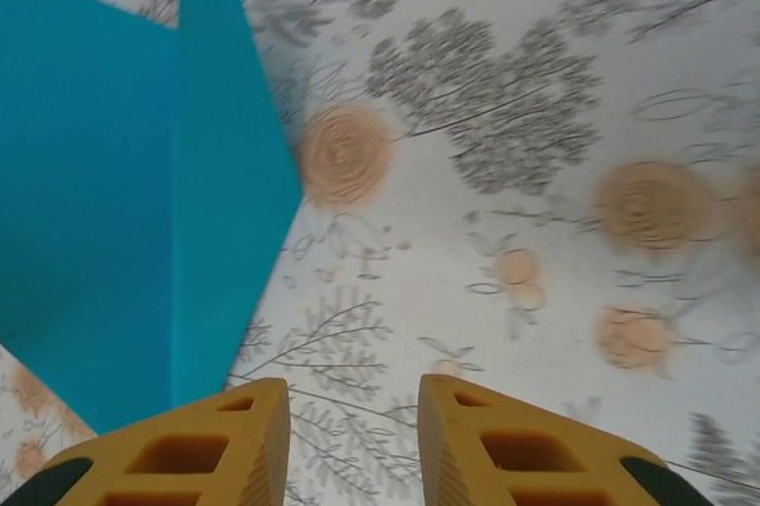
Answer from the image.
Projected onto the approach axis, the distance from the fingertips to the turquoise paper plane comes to 10.6 centimeters.
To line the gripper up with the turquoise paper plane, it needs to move 8.8 centimeters to the left.
